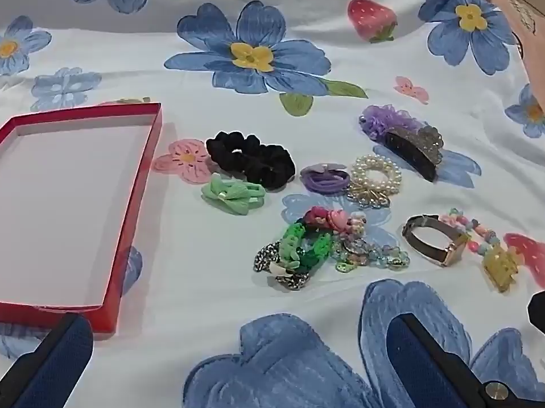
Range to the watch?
About 29.8 cm
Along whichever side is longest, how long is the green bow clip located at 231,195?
About 5.8 cm
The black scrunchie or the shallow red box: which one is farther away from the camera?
The black scrunchie
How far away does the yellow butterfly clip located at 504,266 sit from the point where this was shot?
About 25.1 cm
